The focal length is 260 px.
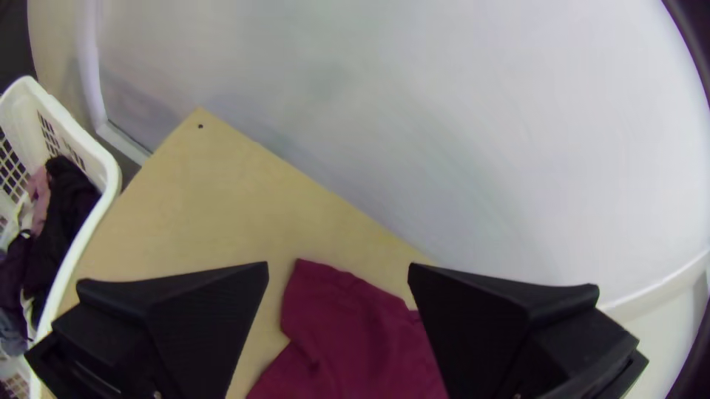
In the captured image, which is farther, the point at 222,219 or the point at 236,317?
the point at 222,219

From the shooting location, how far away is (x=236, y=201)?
28.6 cm

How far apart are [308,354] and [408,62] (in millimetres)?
350

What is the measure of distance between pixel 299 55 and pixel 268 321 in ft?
1.039

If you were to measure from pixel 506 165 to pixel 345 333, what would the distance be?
1.075 feet

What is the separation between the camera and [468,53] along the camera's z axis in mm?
218

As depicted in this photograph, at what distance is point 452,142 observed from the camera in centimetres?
32.3

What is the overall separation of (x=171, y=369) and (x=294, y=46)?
0.326 metres

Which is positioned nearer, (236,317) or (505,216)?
(236,317)

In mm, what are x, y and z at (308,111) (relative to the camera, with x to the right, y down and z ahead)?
(-42, -134, 352)

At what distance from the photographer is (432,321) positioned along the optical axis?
8.5cm

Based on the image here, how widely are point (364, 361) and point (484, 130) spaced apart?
0.339 m

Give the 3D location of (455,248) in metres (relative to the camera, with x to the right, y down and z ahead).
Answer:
(0.265, 0.099, 0.525)

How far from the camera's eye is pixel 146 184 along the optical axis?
0.231m

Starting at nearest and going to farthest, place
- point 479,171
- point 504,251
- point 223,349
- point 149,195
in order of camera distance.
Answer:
point 223,349 < point 149,195 < point 479,171 < point 504,251

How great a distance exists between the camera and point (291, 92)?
33.0 cm

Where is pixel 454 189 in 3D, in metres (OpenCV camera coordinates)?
(0.195, -0.025, 0.393)

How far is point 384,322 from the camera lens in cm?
31.5

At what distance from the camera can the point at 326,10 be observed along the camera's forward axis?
22.2 cm

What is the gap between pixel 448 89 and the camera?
0.264 meters

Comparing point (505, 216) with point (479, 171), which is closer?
point (479, 171)

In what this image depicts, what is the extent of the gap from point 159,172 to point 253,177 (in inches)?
4.77

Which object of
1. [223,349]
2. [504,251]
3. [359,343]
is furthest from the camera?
[504,251]
